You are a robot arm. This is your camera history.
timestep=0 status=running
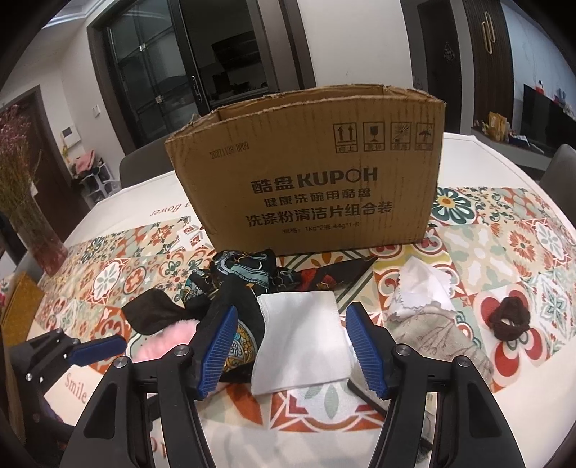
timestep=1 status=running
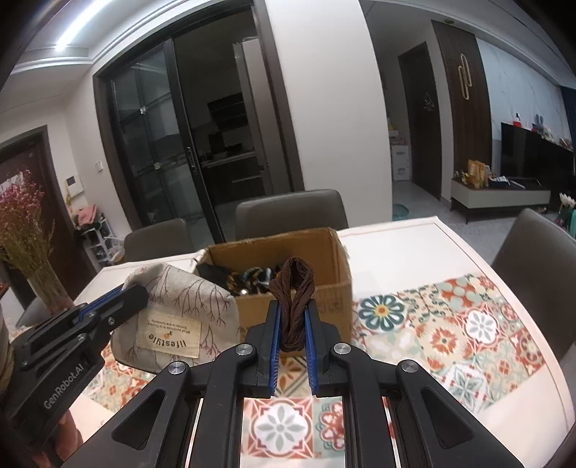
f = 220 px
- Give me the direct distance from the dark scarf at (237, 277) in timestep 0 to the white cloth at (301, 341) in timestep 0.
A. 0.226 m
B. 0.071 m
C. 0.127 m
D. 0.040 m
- B. 0.071 m
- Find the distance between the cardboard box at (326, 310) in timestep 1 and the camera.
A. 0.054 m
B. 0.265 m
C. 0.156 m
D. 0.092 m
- B. 0.265 m
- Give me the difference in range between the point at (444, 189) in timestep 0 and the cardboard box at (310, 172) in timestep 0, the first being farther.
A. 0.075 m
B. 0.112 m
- B. 0.112 m
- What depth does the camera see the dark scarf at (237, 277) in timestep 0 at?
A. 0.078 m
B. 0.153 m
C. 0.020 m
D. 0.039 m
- B. 0.153 m
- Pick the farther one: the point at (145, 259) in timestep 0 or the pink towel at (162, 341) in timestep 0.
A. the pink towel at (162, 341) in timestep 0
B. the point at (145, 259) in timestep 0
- B. the point at (145, 259) in timestep 0
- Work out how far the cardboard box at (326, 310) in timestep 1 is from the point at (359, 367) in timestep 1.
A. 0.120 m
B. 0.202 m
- B. 0.202 m
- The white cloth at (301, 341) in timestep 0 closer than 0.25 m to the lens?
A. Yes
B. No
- A. Yes
